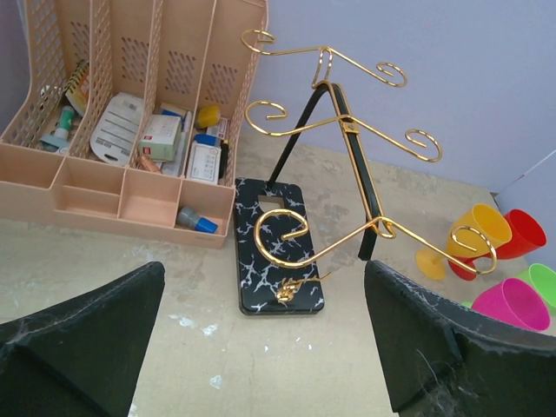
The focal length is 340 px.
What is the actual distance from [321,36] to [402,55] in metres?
0.168

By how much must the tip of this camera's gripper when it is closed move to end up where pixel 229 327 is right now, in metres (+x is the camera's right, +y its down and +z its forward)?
(-0.070, 0.147, 0.350)

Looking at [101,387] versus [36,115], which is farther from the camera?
[36,115]

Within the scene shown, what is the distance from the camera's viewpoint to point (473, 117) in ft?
2.575

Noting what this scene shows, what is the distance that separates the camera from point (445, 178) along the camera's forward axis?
93.8cm

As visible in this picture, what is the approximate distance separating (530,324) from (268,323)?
40.2 centimetres

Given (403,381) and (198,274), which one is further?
(198,274)

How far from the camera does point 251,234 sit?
584 mm

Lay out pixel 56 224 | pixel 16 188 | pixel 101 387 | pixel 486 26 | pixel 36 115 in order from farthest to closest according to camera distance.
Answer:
1. pixel 486 26
2. pixel 36 115
3. pixel 56 224
4. pixel 16 188
5. pixel 101 387

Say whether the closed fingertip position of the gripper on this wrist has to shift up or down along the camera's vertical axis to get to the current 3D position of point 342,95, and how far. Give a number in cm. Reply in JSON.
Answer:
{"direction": "up", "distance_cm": 17.6}

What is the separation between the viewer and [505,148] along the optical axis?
2.845 feet

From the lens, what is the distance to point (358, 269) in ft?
2.112

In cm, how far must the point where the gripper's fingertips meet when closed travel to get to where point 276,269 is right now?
41.9

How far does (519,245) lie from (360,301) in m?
0.311

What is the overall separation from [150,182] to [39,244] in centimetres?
17.4

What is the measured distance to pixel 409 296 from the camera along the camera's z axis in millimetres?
101

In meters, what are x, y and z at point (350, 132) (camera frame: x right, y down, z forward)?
(0.079, -0.091, 0.391)

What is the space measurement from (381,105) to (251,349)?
0.570 metres

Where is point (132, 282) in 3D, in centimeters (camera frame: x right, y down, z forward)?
(-5.2, 2.5, 11.6)

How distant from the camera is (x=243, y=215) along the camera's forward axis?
602 mm

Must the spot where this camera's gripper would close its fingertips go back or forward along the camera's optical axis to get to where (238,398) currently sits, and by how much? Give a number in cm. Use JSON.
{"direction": "forward", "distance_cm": 30.0}

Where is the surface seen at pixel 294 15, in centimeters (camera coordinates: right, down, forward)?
(2.0, -34.3, 58.5)

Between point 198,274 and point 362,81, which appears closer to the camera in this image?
point 198,274

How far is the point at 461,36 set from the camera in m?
0.629

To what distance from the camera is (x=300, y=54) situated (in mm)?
646

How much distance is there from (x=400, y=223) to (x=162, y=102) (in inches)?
22.82

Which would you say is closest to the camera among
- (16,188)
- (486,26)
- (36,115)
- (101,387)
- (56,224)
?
(101,387)
